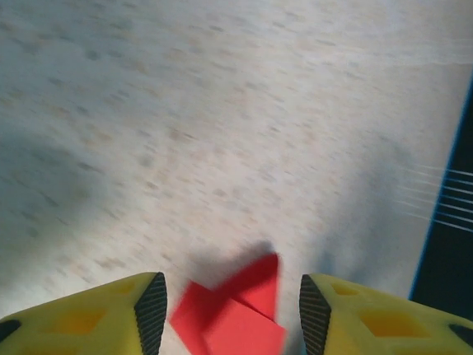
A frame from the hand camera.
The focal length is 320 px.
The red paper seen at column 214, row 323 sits 57 millimeters from the gripper's fingertips.
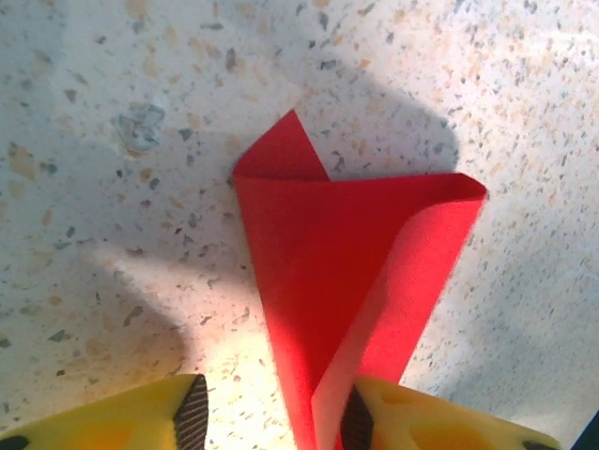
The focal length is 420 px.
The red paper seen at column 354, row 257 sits 36 millimeters from the gripper's fingertips.
